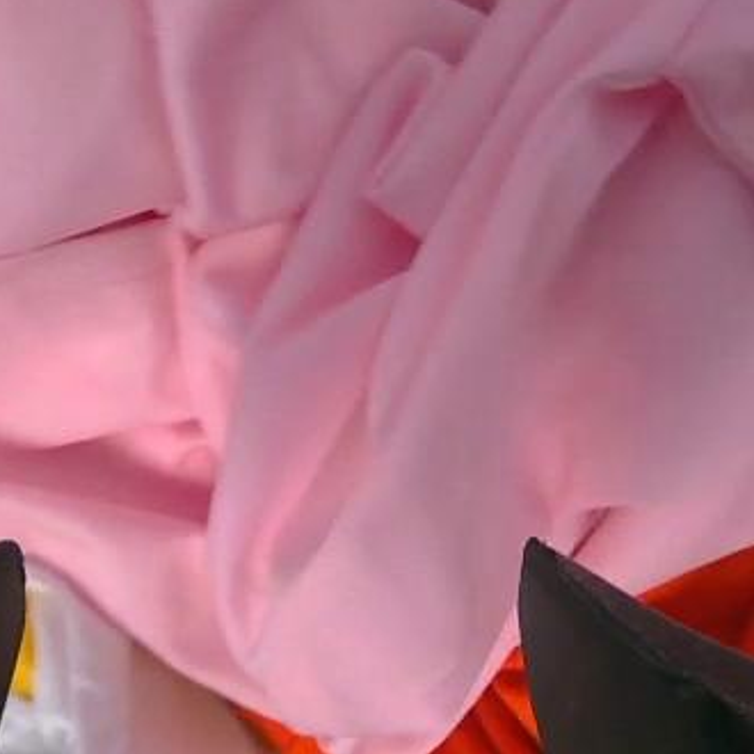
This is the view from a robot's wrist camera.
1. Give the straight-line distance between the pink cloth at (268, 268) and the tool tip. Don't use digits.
seventy-six millimetres
